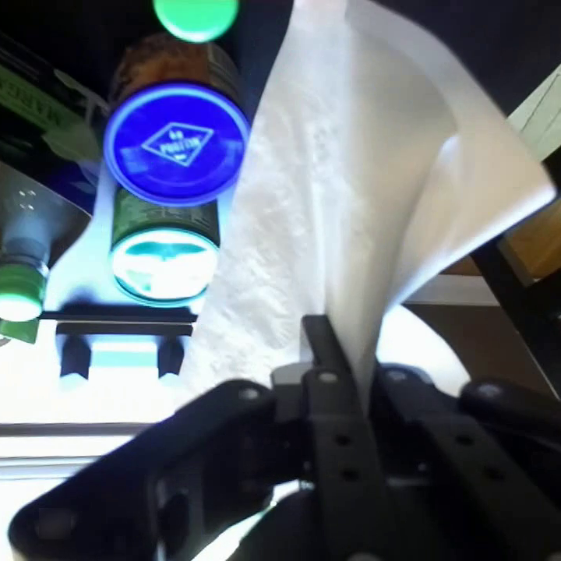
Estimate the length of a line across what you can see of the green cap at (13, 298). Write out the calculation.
Real size: about 2.8 cm
Opposite edges: (11, 321), (18, 264)
Size in the image = sqrt((18 - 11)^2 + (321 - 264)^2) = 57 px
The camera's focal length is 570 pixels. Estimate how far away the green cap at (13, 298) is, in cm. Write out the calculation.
Depth = focal length * real size / size in the image = 570 * 2.8 / 57 = 28.0 cm
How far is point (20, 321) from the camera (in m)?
0.301
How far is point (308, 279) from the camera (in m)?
0.164
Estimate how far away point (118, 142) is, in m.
0.334
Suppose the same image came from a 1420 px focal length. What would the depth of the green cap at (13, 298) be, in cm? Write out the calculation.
Depth = focal length * real size / size in the image = 1420 * 2.8 / 57 = 69.8 cm
